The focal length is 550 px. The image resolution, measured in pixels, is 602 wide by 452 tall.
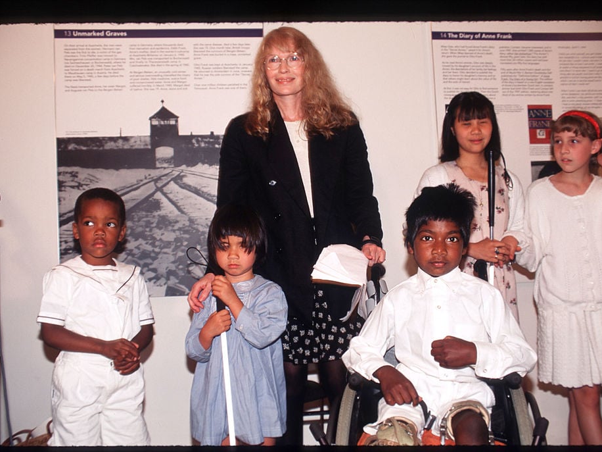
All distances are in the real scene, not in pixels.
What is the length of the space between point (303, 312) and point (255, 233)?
1.57 feet

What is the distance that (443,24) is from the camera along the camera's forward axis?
4.11 m

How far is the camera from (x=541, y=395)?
161 inches

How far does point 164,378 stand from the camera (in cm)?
398

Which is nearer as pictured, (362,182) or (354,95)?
(362,182)

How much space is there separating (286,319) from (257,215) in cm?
53

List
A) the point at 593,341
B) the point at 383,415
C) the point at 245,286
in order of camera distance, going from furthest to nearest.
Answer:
the point at 593,341, the point at 245,286, the point at 383,415

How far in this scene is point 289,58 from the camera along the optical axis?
2956 millimetres

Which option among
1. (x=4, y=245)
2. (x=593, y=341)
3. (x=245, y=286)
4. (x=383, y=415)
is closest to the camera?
(x=383, y=415)

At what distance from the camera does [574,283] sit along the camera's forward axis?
334 cm

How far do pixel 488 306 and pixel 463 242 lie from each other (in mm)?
308

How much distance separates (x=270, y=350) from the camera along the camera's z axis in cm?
274

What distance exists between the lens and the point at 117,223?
3.05 m

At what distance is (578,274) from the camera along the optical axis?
131 inches

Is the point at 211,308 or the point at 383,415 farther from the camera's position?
the point at 211,308

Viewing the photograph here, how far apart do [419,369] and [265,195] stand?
1199 millimetres

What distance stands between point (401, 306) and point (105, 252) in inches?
63.9

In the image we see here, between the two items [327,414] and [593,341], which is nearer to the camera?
[593,341]

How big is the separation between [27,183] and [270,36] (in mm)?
2134

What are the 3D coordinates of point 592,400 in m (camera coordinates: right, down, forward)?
(1.76, 1.05, 3.30)

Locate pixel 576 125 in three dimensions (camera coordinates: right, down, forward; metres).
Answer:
(1.68, -0.61, 3.33)

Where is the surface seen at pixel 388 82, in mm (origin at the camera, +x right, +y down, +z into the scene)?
(646, -1063, 4087)

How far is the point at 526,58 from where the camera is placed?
13.7 ft
